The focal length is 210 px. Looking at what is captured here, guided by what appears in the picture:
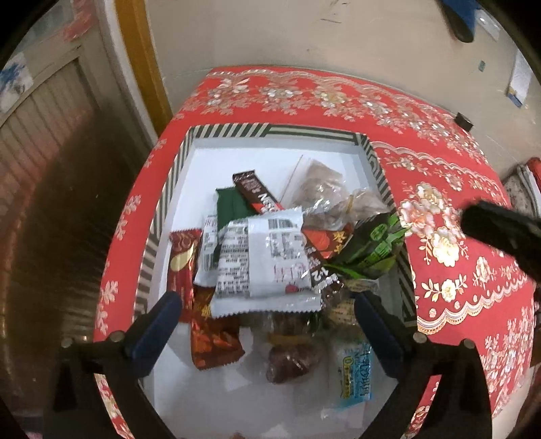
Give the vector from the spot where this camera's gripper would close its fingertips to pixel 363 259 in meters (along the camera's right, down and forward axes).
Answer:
(0.066, -0.016, 0.000)

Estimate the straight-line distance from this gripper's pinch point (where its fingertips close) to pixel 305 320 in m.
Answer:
0.036

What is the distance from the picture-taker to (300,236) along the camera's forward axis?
0.129 m

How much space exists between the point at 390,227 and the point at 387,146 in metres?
0.223

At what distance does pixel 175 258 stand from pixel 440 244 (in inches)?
11.99

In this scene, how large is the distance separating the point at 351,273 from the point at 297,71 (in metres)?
0.496

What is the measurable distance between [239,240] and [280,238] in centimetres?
2.5

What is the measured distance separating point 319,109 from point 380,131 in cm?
11.3

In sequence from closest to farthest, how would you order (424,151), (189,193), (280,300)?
1. (280,300)
2. (189,193)
3. (424,151)

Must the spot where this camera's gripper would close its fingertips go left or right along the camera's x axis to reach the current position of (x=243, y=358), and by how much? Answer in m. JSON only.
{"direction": "left", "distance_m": 0.019}

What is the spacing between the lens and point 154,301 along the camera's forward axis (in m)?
0.156

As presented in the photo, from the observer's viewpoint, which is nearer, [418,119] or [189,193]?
[189,193]

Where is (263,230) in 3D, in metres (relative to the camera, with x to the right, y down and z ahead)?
(-0.002, -0.001, 0.131)

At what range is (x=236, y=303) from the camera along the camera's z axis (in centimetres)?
11.1

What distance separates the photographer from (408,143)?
28.4 cm

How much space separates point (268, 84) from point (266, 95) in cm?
6.0

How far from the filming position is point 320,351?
4.92 inches

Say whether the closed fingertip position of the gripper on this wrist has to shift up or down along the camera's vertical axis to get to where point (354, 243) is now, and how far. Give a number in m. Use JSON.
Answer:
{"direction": "up", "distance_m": 0.027}

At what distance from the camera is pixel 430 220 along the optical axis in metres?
0.213

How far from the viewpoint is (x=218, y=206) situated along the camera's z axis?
18.8 centimetres

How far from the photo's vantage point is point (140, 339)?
61 mm

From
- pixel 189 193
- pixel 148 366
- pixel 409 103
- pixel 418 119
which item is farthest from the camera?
pixel 409 103

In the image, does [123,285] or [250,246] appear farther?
[123,285]

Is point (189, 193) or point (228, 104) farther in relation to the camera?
point (228, 104)

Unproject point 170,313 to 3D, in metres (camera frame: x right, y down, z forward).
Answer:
(-0.047, 0.040, 0.089)

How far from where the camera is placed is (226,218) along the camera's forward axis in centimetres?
17.8

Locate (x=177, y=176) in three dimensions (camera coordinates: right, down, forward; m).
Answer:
(-0.095, -0.060, 0.200)
